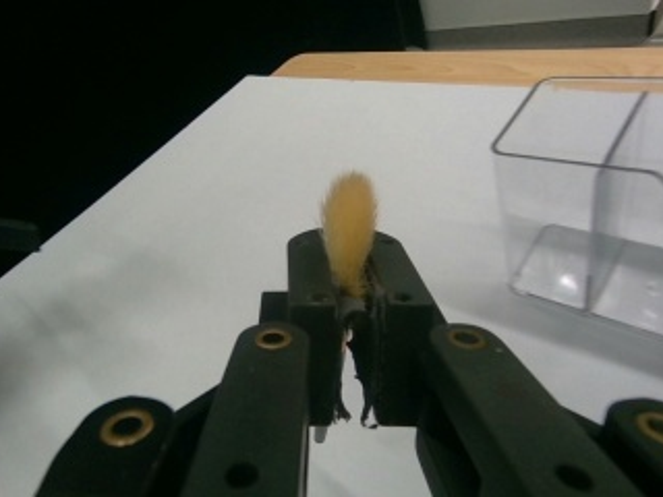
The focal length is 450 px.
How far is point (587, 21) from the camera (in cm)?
150.7
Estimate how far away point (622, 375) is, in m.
0.212
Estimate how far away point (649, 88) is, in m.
0.193
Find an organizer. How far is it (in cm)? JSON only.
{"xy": [616, 148], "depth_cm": 18.0}
